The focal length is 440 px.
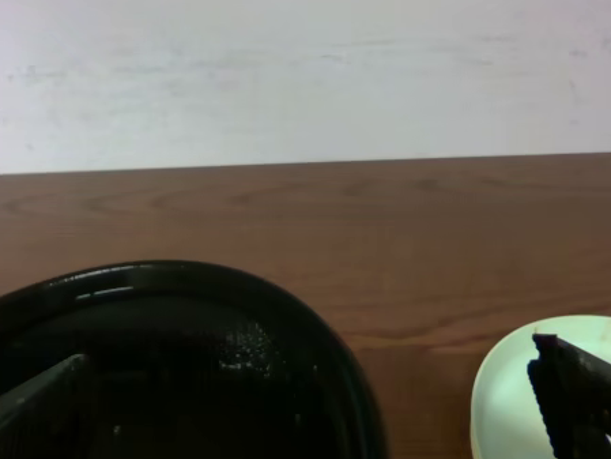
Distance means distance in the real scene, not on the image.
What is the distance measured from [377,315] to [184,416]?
0.168 meters

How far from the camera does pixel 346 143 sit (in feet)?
2.031

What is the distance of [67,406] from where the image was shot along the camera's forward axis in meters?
0.085

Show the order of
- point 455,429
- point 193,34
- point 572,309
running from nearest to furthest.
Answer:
point 455,429 → point 572,309 → point 193,34

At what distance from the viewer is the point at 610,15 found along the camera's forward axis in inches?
21.03

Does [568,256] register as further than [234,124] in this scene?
No

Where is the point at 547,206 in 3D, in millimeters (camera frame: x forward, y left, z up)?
(515, -283, 27)

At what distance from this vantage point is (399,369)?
318mm

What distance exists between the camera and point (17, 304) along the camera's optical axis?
1.127 feet

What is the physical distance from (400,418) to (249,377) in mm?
105

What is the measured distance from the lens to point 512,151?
0.622 meters

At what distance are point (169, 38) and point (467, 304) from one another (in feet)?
1.537

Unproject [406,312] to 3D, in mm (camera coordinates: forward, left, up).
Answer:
(370, -84, -69)

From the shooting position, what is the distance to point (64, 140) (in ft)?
2.044

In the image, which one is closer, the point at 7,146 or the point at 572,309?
the point at 572,309

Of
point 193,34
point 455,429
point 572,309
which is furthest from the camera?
point 193,34

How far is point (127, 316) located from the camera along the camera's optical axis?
0.352 meters

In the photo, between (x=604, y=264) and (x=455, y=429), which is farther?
(x=604, y=264)

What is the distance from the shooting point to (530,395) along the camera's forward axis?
0.937 ft

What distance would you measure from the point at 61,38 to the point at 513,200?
602 millimetres

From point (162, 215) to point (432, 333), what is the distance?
0.354 meters

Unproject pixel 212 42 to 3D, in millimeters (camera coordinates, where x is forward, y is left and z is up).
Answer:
(553, 117, 236)

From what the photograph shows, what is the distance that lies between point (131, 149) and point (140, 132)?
30mm
